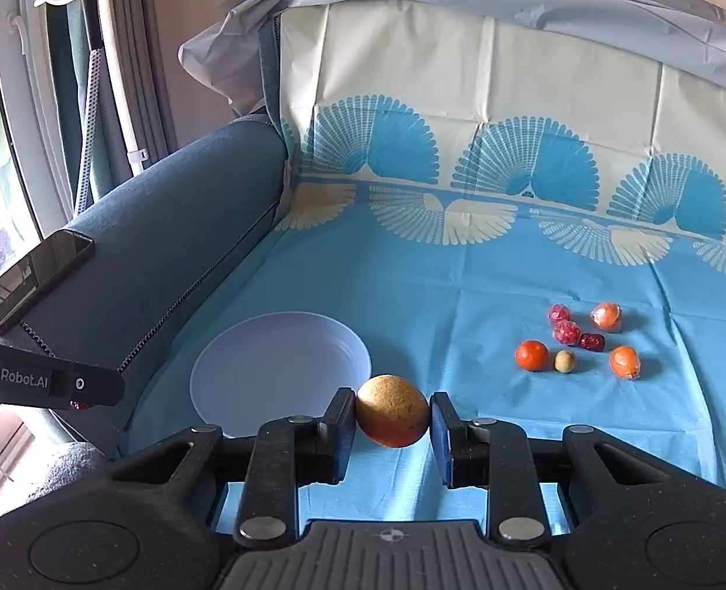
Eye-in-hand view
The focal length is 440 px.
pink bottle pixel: no pink bottle visible
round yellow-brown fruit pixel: (x=392, y=410)
